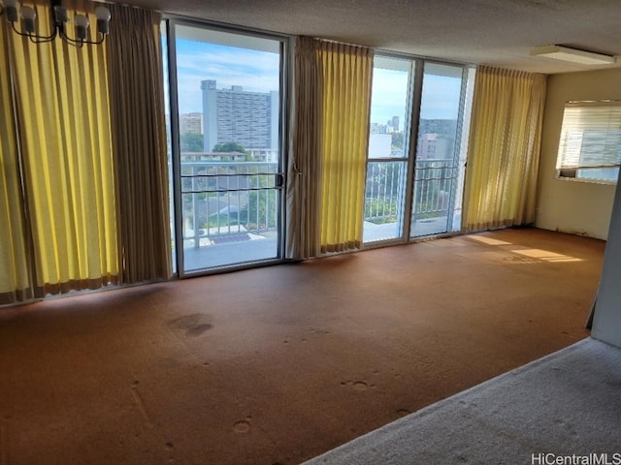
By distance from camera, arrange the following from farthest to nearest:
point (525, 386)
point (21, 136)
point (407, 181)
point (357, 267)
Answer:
1. point (407, 181)
2. point (357, 267)
3. point (21, 136)
4. point (525, 386)

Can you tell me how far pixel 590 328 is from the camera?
3.40 metres

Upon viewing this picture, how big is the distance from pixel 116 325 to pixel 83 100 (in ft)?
5.72

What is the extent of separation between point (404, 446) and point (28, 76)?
3452 millimetres

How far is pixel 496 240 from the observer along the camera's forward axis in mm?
6219

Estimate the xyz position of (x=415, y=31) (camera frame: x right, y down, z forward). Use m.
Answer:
(0.95, -1.82, 4.12)

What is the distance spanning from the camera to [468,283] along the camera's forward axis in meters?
4.43

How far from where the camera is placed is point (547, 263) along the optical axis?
5.15m

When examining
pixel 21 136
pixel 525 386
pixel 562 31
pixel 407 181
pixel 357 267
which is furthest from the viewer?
pixel 407 181

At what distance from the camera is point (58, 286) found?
12.1 ft

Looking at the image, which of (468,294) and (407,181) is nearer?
(468,294)

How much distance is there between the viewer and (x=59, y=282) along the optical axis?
3.69 meters

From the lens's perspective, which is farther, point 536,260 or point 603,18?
point 536,260

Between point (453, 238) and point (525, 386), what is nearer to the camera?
point (525, 386)

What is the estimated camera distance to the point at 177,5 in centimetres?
348

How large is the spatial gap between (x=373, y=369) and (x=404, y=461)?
81cm

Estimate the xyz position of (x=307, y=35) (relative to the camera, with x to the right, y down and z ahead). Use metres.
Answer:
(-0.03, -1.93, 4.44)

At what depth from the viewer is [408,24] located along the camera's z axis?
3.86 meters

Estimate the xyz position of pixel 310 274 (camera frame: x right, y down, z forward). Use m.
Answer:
(0.00, 0.43, 4.59)

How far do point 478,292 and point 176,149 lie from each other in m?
3.04

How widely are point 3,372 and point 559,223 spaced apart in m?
7.03

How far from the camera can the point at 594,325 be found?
10.7 feet

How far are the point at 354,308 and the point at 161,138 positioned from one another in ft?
7.14
